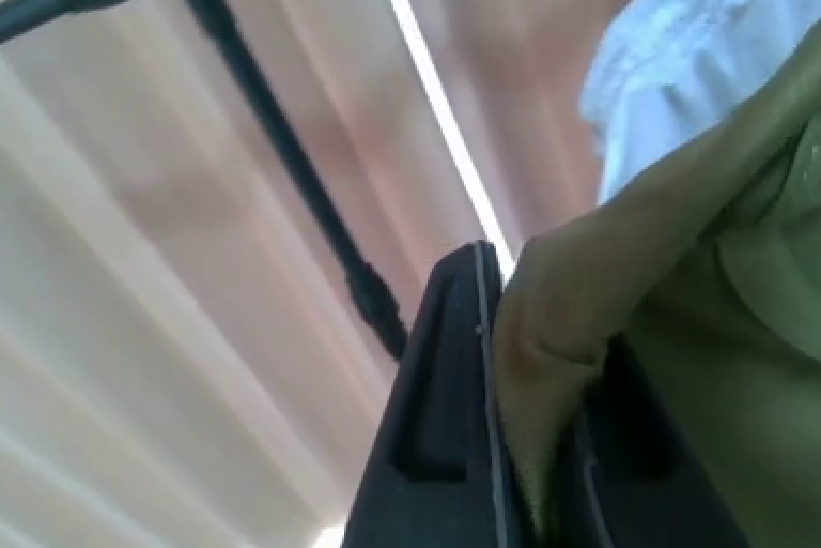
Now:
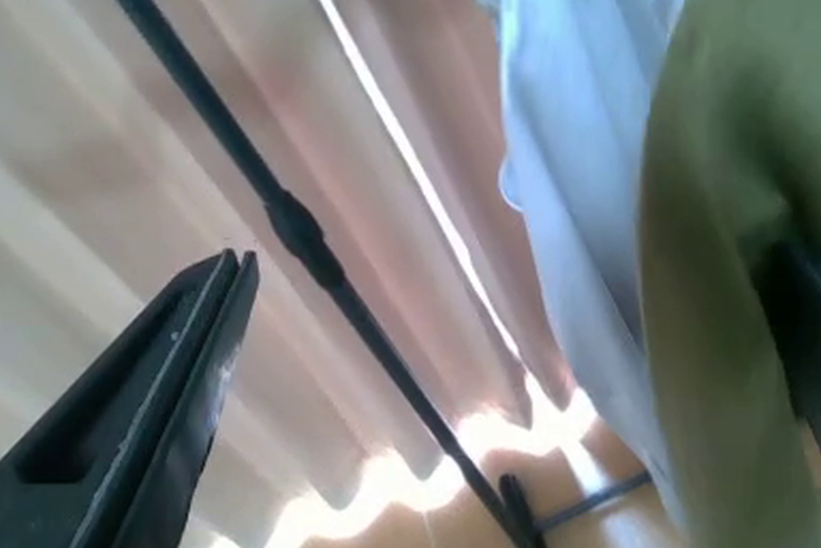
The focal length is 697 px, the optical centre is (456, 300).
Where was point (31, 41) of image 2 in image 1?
[148, 80]
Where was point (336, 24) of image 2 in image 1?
[434, 87]
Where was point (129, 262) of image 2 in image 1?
[208, 288]
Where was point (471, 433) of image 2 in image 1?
hidden
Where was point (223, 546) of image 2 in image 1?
out of view
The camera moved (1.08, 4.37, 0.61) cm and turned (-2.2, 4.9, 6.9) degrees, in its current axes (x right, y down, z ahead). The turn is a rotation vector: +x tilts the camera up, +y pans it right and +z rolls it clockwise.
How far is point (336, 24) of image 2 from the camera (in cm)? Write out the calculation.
Match in image 1: (434, 87)
Lens distortion: small
Without the rotation = (434, 87) rotated by (2.2, -4.9, -6.9) degrees = (346, 64)
Parallax in y = 64 - 24 = 40 px
Pixels from centre = 64 - 300 = -236 px
Depth = (focal length * move down - pixels from centre * move ahead) / parallax = (697 * 4.37 - (-236) * 0.61) / 40 = (3045.89 - (-143.96)) / 40 = 3189.85 / 40 = 79.7 cm
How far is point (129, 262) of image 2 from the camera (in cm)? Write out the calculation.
Match in image 1: (208, 288)
Lens distortion: small
Without the rotation = (208, 288) rotated by (2.2, -4.9, -6.9) degrees = (137, 295)
Parallax in y = 295 - 262 = 33 px
Pixels from centre = 295 - 300 = -5 px
Depth = (focal length * move down - pixels from centre * move ahead) / parallax = (697 * 4.37 - (-5) * 0.61) / 33 = (3045.89 - (-3.05)) / 33 = 3048.94 / 33 = 92.4 cm
